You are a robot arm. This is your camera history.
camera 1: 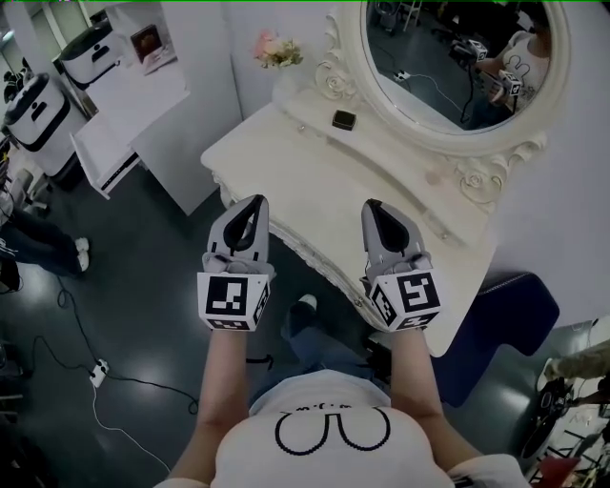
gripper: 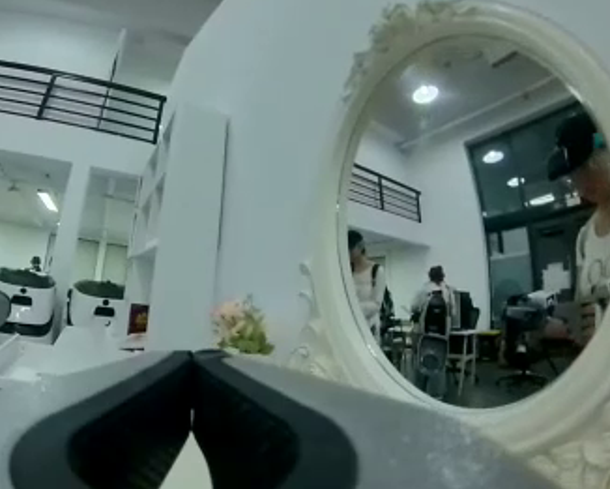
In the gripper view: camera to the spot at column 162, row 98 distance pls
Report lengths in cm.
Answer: 299 centimetres.
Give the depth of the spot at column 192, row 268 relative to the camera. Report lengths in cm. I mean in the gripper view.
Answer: 100 centimetres.
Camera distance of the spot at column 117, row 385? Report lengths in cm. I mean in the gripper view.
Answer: 7 centimetres.
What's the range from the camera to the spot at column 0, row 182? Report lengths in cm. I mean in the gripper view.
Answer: 230 centimetres.
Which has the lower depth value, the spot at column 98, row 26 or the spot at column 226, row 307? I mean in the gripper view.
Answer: The spot at column 226, row 307.
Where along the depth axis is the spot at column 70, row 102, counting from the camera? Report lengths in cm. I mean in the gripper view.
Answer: 227 centimetres.
